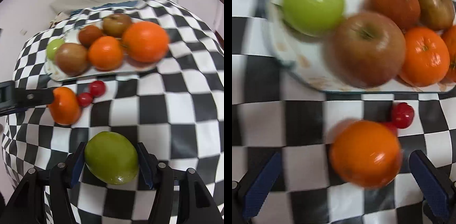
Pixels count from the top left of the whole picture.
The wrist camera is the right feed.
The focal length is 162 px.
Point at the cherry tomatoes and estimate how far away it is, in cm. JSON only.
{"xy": [402, 115], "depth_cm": 14.6}
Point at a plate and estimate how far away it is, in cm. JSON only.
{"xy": [280, 44], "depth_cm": 12.7}
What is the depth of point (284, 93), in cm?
13.2
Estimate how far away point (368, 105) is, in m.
0.151
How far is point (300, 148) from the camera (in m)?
0.132
